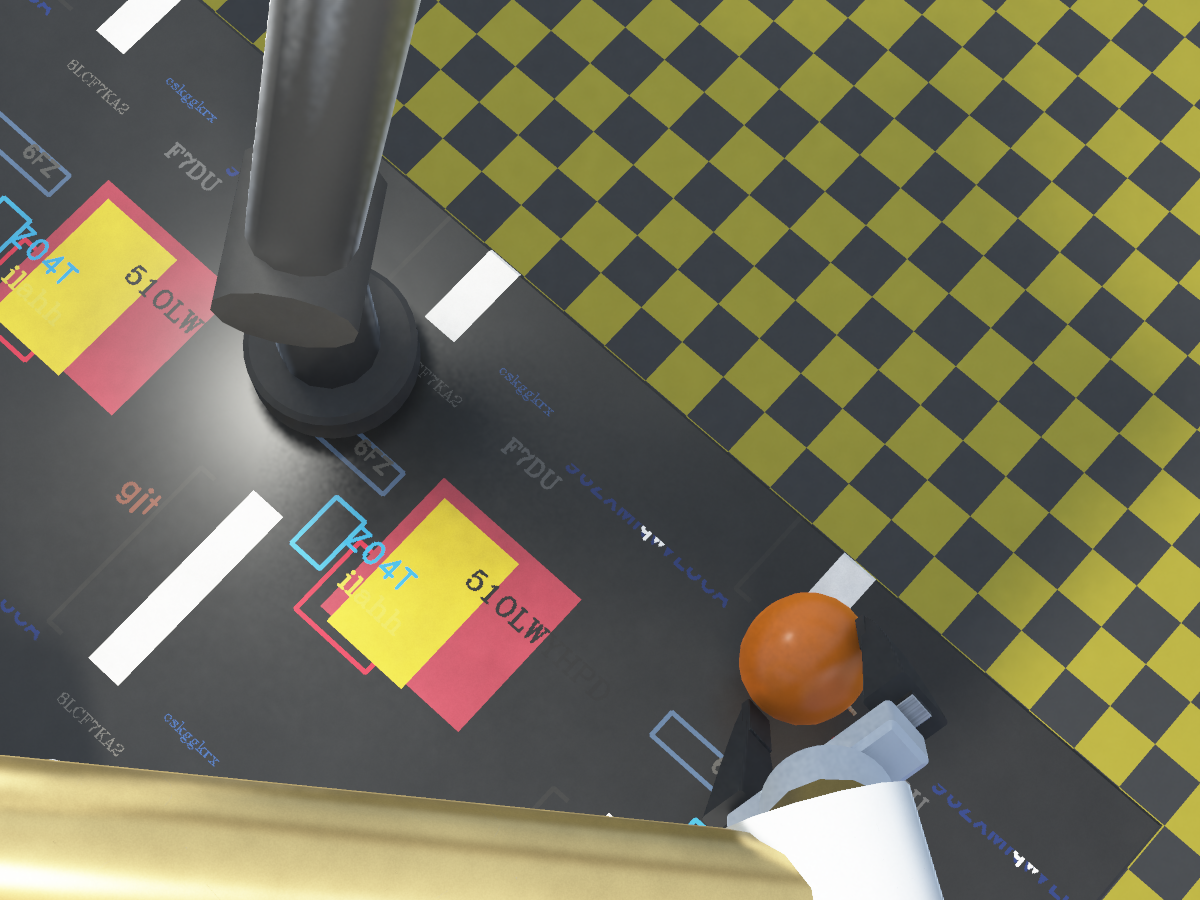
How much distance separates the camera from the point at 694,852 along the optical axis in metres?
1.061

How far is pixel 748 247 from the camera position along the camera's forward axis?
7.870 feet

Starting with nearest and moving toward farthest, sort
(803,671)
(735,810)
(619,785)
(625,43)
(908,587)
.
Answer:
(735,810) → (803,671) → (619,785) → (908,587) → (625,43)

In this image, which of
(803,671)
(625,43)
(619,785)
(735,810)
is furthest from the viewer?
(625,43)

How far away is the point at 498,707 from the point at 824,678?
22.0 centimetres

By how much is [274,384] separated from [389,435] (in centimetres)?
8.0

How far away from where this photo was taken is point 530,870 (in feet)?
3.366

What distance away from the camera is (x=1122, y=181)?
242.0 centimetres

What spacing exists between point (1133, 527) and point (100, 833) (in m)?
1.532

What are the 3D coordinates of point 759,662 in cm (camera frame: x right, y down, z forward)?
(9.0, 12.0, 134.8)

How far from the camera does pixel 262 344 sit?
147.8 cm

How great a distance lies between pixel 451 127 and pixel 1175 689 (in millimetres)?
905

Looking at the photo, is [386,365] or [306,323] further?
[386,365]

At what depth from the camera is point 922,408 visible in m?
2.351

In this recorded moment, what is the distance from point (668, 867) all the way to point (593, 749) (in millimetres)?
393

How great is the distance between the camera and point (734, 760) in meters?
1.307

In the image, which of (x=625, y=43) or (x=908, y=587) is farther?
(x=625, y=43)

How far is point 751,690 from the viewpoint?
4.465 feet

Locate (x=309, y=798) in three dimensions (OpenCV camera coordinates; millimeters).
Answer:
(-123, 147, 1014)

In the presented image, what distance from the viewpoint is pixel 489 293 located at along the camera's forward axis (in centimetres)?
152.5

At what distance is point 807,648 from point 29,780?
0.506 m

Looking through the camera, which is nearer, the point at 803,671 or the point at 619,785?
the point at 803,671

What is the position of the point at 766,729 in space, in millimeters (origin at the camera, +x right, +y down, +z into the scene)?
(95, 159, 1361)
